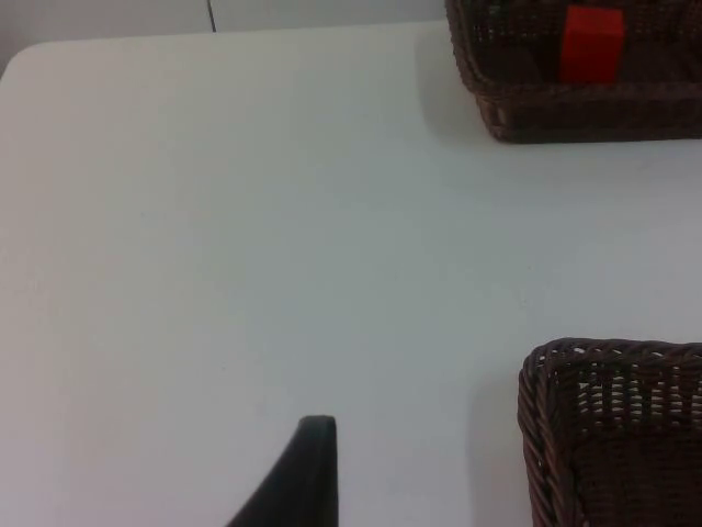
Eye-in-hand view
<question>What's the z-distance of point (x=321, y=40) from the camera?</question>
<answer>73.1 centimeters</answer>
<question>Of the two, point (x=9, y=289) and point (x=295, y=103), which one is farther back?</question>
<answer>point (x=295, y=103)</answer>
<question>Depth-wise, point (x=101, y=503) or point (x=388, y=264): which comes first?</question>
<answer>point (x=101, y=503)</answer>
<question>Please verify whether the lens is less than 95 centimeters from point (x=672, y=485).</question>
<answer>yes</answer>
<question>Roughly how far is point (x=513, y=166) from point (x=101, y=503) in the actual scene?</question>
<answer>41.7 centimeters</answer>
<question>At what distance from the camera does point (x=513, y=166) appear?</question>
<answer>59.3 centimeters</answer>
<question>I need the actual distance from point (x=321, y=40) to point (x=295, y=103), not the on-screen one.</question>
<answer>11.5 centimeters</answer>
